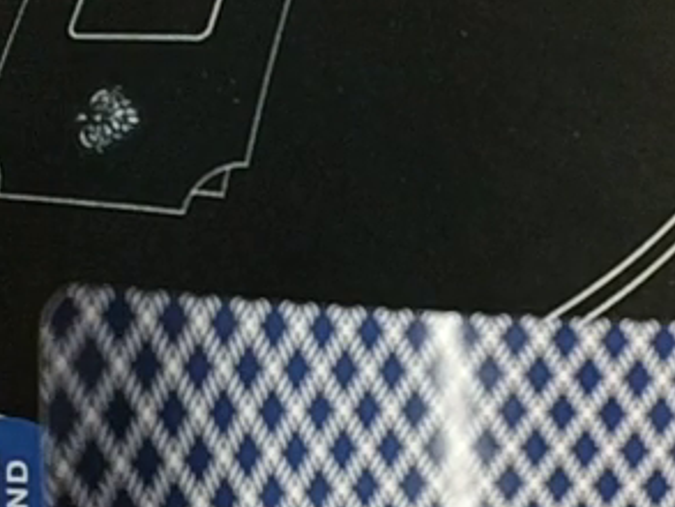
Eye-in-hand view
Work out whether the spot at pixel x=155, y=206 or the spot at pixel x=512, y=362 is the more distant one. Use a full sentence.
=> Looking at the spot at pixel x=155, y=206 and the spot at pixel x=512, y=362, the one further back is the spot at pixel x=155, y=206.
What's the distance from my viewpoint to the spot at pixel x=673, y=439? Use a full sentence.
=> From the look of it, the spot at pixel x=673, y=439 is 5.7 cm from the camera.
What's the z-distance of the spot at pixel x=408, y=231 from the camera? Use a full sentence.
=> The spot at pixel x=408, y=231 has a depth from the camera of 18.1 cm.
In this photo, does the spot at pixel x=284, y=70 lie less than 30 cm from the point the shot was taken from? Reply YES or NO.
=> YES
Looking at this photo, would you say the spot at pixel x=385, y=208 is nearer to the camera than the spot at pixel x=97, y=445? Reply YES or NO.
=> NO
